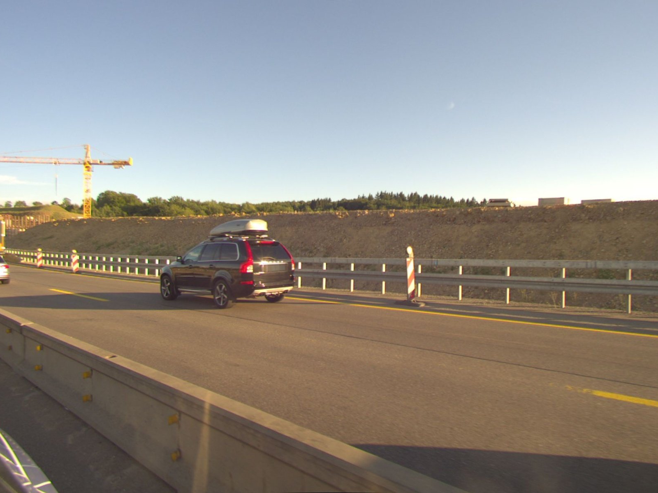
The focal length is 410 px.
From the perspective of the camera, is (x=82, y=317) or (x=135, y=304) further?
(x=135, y=304)

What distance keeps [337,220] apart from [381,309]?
56.8ft

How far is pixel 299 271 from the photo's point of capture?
9.26 m

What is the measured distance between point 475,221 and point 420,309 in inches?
470

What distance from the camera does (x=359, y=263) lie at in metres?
14.0

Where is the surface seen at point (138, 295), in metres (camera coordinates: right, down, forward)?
(-6.65, 1.67, 14.42)

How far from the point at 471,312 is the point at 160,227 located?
40248 mm

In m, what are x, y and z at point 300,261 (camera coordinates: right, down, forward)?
(-0.63, 0.33, 9.18)

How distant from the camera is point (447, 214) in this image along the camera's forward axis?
22.2 metres

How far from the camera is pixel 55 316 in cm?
996

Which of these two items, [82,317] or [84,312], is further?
[84,312]

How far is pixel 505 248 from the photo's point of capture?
17716mm

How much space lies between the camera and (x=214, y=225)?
37.1 m

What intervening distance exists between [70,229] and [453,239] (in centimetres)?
5991

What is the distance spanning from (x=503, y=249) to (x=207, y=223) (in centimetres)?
2817

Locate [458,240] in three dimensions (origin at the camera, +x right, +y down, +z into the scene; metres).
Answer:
(6.24, -0.25, 19.64)

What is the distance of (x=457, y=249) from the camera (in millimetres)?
19156

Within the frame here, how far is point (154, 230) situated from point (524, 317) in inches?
1629

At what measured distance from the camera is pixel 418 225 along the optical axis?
22.7 m

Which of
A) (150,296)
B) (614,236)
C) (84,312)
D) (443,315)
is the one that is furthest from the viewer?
(614,236)

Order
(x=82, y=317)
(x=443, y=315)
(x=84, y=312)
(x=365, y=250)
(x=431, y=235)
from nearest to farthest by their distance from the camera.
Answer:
1. (x=443, y=315)
2. (x=82, y=317)
3. (x=84, y=312)
4. (x=431, y=235)
5. (x=365, y=250)

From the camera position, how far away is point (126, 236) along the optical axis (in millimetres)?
46229

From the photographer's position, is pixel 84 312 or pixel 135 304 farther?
pixel 135 304
